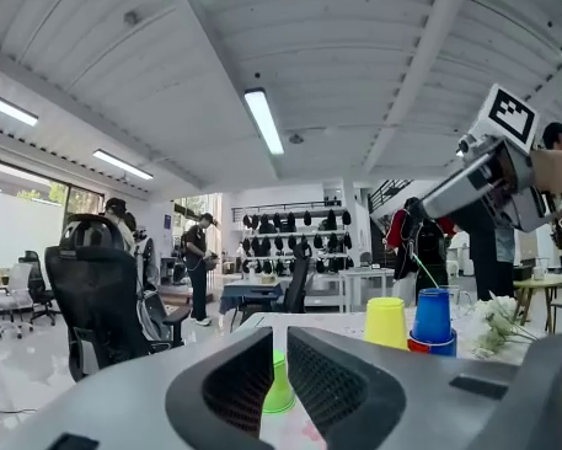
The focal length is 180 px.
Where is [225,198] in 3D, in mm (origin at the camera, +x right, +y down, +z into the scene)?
(-1552, -755, 5113)

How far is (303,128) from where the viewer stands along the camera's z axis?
264.8cm

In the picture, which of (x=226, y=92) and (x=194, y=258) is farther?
(x=194, y=258)

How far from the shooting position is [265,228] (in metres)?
3.440

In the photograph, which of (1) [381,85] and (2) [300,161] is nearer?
(1) [381,85]

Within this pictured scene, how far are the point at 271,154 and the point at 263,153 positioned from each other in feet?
0.610

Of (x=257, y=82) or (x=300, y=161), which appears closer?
(x=257, y=82)

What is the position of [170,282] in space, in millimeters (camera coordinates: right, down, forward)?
(-3247, 1643, 4825)

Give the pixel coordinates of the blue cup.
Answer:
(432, 316)

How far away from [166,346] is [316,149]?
340.9 cm

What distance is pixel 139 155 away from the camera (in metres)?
2.547

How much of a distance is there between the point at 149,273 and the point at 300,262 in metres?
1.278

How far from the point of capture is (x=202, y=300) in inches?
104.68

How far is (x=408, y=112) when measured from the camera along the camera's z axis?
214.5 cm

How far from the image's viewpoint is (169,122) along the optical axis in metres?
2.226

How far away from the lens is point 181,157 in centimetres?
316.5

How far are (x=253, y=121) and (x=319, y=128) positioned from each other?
3.068 ft

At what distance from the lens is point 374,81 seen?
1.740 m
